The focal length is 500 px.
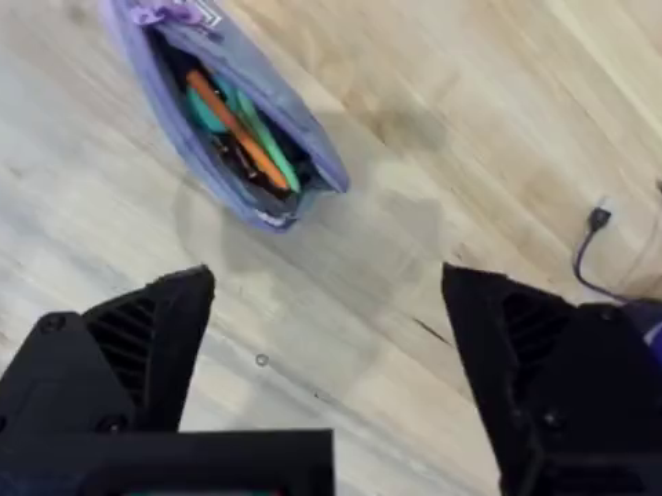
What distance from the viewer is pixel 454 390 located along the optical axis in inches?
20.45

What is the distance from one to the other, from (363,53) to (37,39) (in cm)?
25.2

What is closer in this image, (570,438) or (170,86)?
(570,438)

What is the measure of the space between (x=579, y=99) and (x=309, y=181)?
0.868ft

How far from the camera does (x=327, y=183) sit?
1.293ft

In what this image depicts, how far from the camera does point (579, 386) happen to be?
0.382 ft

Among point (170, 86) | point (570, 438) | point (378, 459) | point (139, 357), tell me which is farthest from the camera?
point (378, 459)

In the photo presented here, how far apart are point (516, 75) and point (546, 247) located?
0.17 meters

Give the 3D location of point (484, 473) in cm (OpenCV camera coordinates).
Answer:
(16.7, 24.5, 55.3)

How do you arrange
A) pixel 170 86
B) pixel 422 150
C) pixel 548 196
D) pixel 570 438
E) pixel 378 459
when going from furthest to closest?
pixel 378 459 > pixel 548 196 > pixel 422 150 > pixel 170 86 > pixel 570 438

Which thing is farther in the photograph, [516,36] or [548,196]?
[548,196]

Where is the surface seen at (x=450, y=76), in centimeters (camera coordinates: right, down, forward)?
(10.3, -14.9, 43.6)

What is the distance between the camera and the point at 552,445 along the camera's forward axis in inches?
4.03

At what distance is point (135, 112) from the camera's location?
0.40 metres

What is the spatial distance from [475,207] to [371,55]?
167 millimetres

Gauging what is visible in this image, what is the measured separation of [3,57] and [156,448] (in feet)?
1.29

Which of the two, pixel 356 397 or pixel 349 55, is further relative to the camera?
pixel 356 397

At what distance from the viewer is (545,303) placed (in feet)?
0.49

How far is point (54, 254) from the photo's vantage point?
0.42m

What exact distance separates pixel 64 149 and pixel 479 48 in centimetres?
35.5

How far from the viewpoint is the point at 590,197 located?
19.31 inches

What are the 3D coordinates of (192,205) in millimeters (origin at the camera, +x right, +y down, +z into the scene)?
(-118, -36, 427)

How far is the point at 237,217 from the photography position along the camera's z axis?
0.44m
